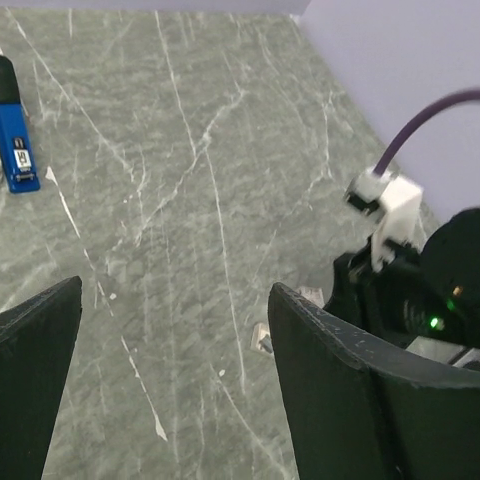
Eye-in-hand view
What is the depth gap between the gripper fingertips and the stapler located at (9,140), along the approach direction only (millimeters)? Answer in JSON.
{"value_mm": 262}
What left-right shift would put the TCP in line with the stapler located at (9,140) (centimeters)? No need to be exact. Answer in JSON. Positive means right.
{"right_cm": -19}
